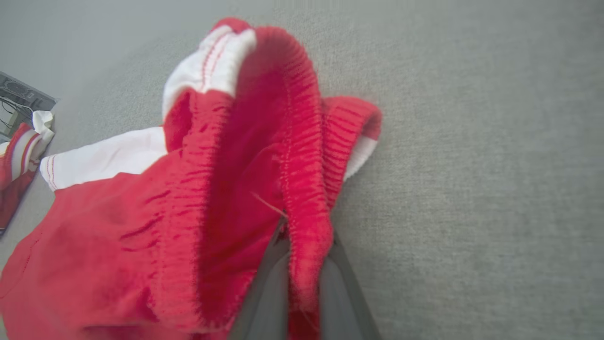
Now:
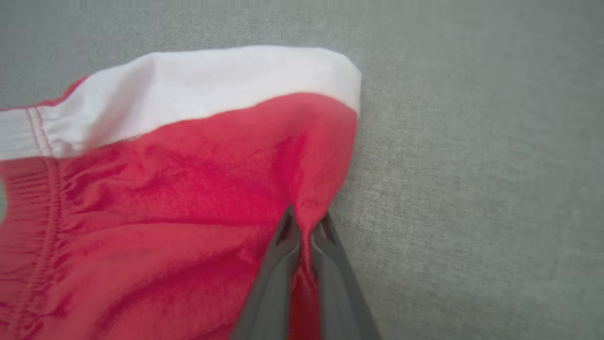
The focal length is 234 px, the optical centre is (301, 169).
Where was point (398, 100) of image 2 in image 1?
[355, 52]
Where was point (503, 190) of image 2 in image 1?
[461, 74]
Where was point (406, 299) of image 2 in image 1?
[402, 186]
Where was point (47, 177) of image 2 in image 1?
[109, 195]
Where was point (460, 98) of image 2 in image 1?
[404, 31]
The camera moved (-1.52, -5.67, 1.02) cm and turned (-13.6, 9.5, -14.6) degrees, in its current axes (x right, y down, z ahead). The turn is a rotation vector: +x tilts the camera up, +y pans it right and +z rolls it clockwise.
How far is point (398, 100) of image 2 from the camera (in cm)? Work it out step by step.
In image 1: (355, 52)
Lens distortion: small
Without the rotation = (355, 52) rotated by (13.6, -9.5, 14.6) degrees = (359, -6)
Parallax in y = -6 - 100 = -106 px
Pixels from centre = -6 - 169 = -175 px
Depth = (focal length * move down - pixels from centre * move ahead) / parallax = (234 * (-5.67) - (-175) * 1.02) / (-106) = (-1326.78 - (-178.5)) / (-106) = -1148.28 / (-106) = 10.8 cm
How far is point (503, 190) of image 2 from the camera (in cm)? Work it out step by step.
In image 1: (461, 74)
Lens distortion: small
Without the rotation = (461, 74) rotated by (13.6, -9.5, 14.6) degrees = (448, 58)
Parallax in y = 58 - 190 = -132 px
Pixels from centre = 58 - 169 = -111 px
Depth = (focal length * move down - pixels from centre * move ahead) / parallax = (234 * (-5.67) - (-111) * 1.02) / (-132) = (-1326.78 - (-113.22)) / (-132) = -1213.56 / (-132) = 9.2 cm
